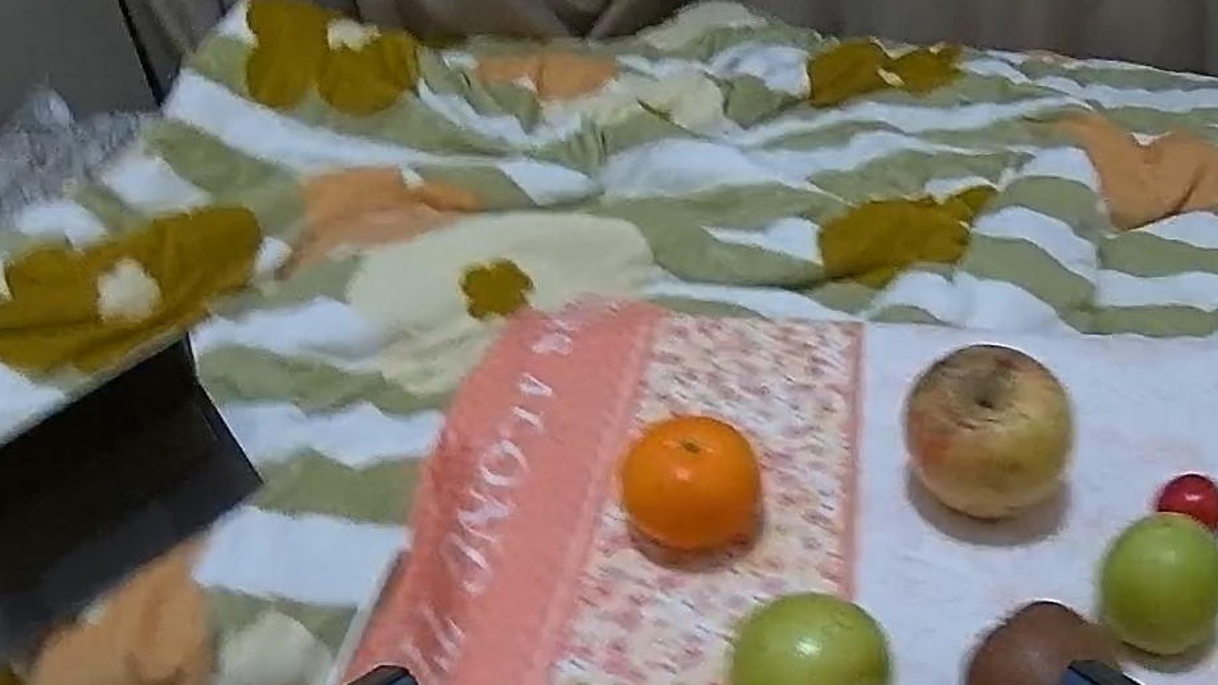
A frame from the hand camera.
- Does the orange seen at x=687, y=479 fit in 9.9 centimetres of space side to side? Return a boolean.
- True
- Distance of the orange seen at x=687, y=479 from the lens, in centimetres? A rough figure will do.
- 39 centimetres
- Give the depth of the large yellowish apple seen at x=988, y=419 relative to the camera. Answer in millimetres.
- 383 millimetres
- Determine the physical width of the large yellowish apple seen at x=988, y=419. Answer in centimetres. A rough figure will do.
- 7 centimetres
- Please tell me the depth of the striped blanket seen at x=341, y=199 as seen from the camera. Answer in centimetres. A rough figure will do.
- 97 centimetres
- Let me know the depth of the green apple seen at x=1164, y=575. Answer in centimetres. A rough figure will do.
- 34 centimetres
